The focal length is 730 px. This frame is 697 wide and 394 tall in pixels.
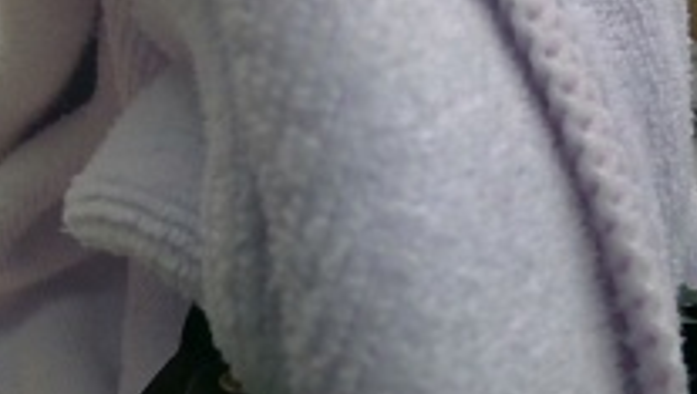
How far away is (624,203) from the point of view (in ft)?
0.202

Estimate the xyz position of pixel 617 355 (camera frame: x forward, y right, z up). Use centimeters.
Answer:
(6.2, 2.4, -1.4)

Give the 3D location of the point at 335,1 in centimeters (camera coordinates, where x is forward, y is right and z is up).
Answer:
(5.8, -0.1, 1.5)

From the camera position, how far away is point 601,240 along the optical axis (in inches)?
2.43

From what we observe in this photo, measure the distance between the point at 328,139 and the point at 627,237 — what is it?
0.089 ft

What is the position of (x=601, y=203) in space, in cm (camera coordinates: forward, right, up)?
(6.2, 2.2, -0.1)

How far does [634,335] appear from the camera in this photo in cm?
6.1

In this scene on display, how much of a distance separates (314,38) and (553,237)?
1.00 inches

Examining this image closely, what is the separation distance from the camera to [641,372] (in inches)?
2.40

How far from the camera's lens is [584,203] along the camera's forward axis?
62 mm

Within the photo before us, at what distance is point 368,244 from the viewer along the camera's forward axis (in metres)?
0.056

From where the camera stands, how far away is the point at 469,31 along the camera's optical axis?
6.1 centimetres

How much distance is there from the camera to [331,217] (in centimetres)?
5.7

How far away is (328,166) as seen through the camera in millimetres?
57
